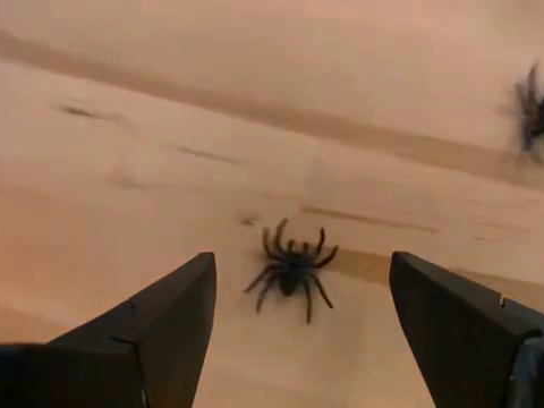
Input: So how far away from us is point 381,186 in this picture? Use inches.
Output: approximately 4.9 inches
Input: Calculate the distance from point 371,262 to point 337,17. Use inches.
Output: approximately 3.3 inches
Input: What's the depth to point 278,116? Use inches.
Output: approximately 5.0 inches
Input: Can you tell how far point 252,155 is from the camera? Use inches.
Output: approximately 5.0 inches
